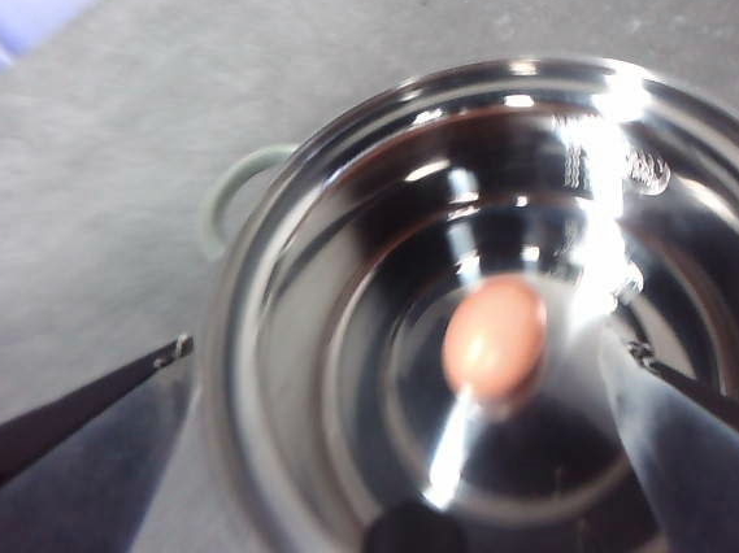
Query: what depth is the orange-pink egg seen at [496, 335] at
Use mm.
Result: 256 millimetres
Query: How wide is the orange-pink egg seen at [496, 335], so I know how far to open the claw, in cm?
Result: 4.5 centimetres
